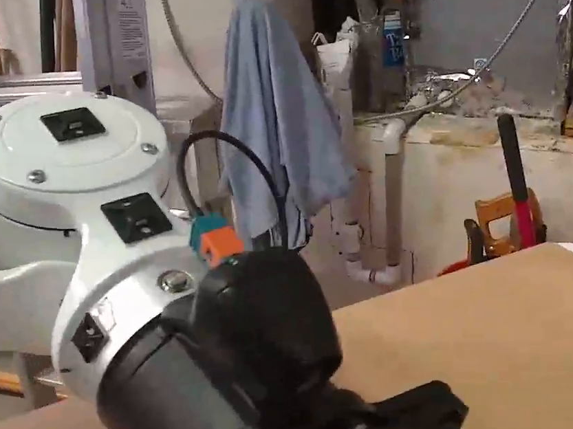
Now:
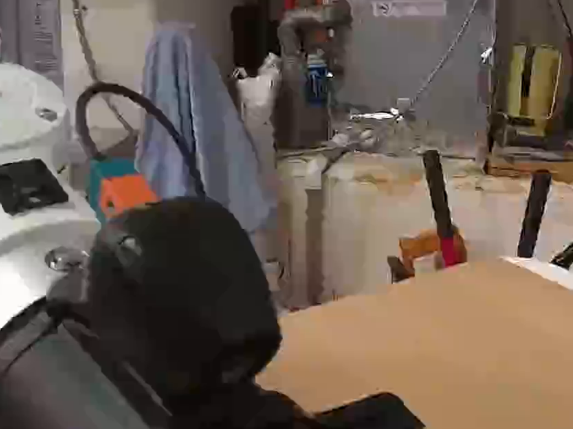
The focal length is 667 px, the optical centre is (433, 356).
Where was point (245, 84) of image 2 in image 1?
[324, 50]
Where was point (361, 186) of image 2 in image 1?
[438, 149]
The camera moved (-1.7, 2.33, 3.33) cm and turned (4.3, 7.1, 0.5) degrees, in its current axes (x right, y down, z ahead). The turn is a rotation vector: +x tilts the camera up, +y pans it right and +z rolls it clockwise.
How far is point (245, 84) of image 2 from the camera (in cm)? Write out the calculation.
In image 1: (324, 50)
Lens distortion: too large to triangulate
Estimated depth ≈ 132.1 cm
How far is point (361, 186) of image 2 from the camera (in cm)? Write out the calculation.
In image 1: (438, 149)
Lens distortion: small
Without the rotation = (438, 149) rotated by (-4.3, -7.1, -0.5) degrees = (354, 202)
Parallax in y = 202 - 186 = 16 px
Pixels from centre = 202 - 356 = -154 px
Depth = (focal length · move down - pixels from centre · move ahead) / parallax = (667 · 2.33 - (-154) · 3.33) / 16 = (1554.11 - (-512.82)) / 16 = 2066.93 / 16 = 129.2 cm
